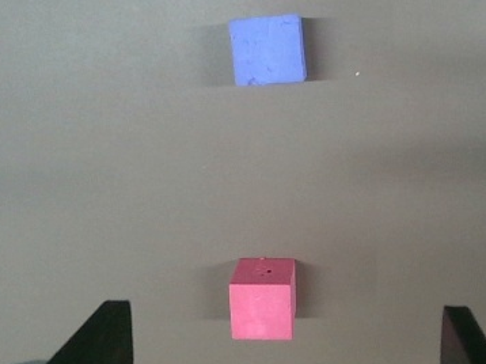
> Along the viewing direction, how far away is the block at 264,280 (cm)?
51.6 cm
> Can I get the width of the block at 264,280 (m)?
0.063 m
